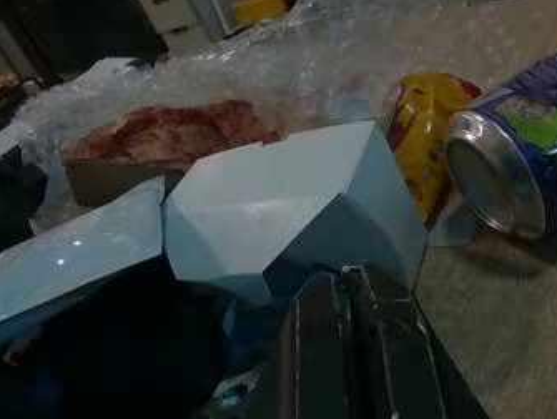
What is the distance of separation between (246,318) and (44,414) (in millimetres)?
75

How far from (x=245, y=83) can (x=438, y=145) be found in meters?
0.103

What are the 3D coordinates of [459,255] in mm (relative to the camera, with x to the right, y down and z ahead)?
(75, 19, 278)

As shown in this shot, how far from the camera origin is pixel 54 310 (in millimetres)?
210

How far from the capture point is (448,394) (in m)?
0.073

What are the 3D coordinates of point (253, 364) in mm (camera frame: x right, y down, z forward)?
(-9, 58, 257)

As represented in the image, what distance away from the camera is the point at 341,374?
0.249 feet

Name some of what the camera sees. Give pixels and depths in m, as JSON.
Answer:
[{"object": "white carton", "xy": [290, 207], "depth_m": 0.237}]

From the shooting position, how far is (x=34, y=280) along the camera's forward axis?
219mm

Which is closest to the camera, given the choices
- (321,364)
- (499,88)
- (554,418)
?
(321,364)

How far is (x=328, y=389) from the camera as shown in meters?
0.074

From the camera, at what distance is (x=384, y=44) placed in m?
0.344

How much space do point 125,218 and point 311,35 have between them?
0.562 feet

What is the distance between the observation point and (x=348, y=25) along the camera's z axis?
1.212 feet

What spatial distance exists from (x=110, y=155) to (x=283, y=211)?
0.550 ft

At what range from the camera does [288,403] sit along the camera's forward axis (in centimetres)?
7.3

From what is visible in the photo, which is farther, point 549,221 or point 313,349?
point 549,221

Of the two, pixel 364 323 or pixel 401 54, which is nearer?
pixel 364 323
